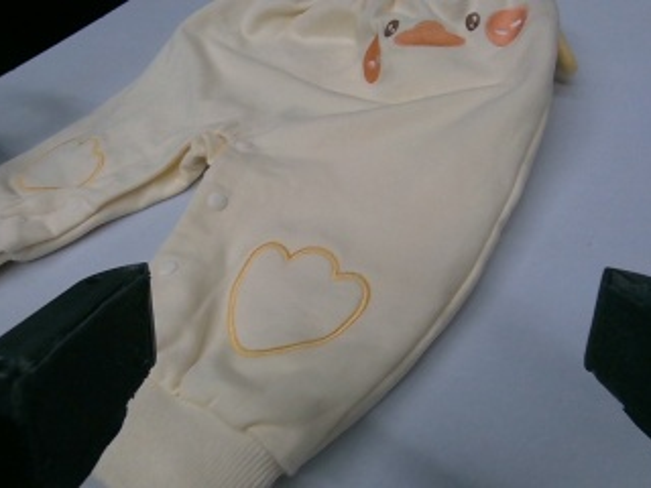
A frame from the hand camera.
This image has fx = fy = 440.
[request] Depth reading at the spot at pixel (x=78, y=293)?
A: 7.6 centimetres
B: 16.4 centimetres
[reply] A
[request] Estimate how far the spot at pixel (x=554, y=251) lies from the spot at pixel (x=296, y=411) in the physical scene.
A: 5.6 centimetres
B: 12.1 centimetres
[reply] B
[request] Which of the spot at pixel (x=649, y=228) and the spot at pixel (x=39, y=344) is the camera farther from?
A: the spot at pixel (x=39, y=344)
B: the spot at pixel (x=649, y=228)
[reply] B
[request] Next: the spot at pixel (x=580, y=88) or the spot at pixel (x=296, y=411), which is closer to the camera?
A: the spot at pixel (x=580, y=88)
B: the spot at pixel (x=296, y=411)
[reply] B
[request] Tell me which of the spot at pixel (x=554, y=251) and the spot at pixel (x=588, y=51) sits nearer to the lens.
A: the spot at pixel (x=554, y=251)
B: the spot at pixel (x=588, y=51)
[reply] A
[request] How far is the spot at pixel (x=580, y=88) located from the spot at pixel (x=78, y=293)?
A: 66.4 centimetres
B: 26.6 centimetres
C: 42.0 centimetres
[reply] B
